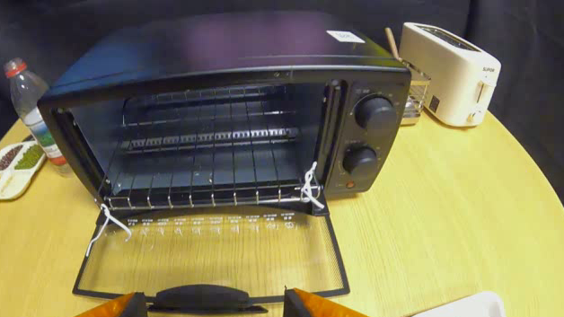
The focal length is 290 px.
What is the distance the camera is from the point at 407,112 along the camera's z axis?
1.609 feet

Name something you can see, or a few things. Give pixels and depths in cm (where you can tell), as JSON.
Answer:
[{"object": "door handle", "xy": [207, 297], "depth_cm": 24.8}, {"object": "white toaster", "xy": [452, 75], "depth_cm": 43.8}, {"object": "plastic bottle", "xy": [30, 107], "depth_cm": 26.6}, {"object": "wire rack", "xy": [209, 174]}, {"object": "toaster oven", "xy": [227, 111]}]

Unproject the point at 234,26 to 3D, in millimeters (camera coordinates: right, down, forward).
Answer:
(-46, -176, 307)

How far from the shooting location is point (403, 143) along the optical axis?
1.550ft

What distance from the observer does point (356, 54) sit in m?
0.248

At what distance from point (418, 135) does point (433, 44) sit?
19.6 centimetres

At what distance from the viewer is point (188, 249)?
0.305m

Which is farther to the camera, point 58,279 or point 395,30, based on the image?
point 395,30

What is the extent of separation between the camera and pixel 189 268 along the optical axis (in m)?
0.287

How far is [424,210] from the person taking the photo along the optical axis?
0.365 m

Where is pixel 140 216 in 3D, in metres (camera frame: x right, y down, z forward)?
(-0.176, 0.084, 0.332)

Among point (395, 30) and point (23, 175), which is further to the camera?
point (395, 30)

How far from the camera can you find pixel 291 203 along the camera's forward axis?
33.0cm

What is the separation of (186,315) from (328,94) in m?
0.278

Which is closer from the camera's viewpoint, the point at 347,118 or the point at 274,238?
the point at 347,118

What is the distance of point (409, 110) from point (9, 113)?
0.975m

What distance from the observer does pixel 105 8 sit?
47.8 centimetres

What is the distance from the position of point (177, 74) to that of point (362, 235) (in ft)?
0.922
